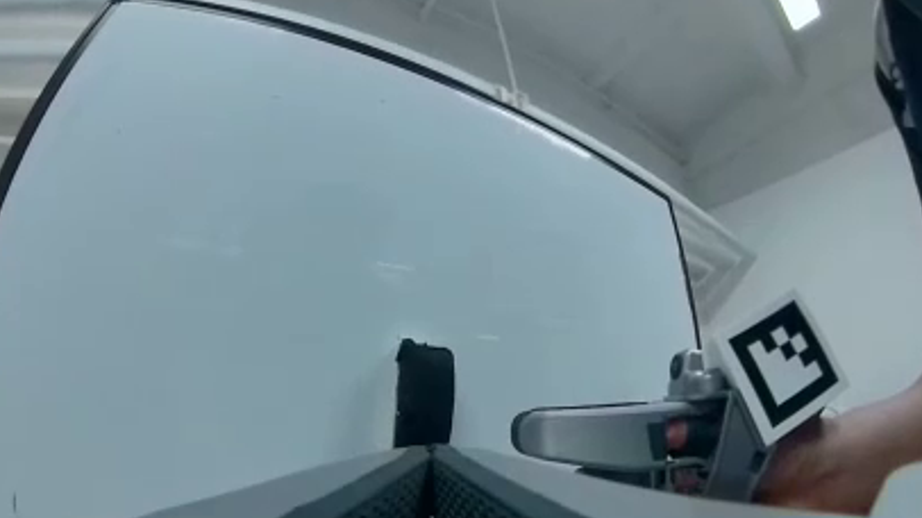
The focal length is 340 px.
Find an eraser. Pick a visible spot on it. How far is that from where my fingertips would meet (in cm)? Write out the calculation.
Where the fingertips would meet: at (457, 450), depth ≈ 11.0 cm
Eraser: at (421, 391), depth ≈ 31.7 cm
Ahead = object depth − fingertip depth = 31.7 − 11.0 = 20.7 cm
Right of the fingertips ≈ -2.0 cm
Down from the fingertips ≈ 4.1 cm
Straight-line distance = √(ahead² + right² + down²) = √(20.7² + (-2.0)² + 4.1²) = 21.2 cm
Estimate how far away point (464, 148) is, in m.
0.475
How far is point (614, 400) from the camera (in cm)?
50.2
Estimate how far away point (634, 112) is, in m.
2.404
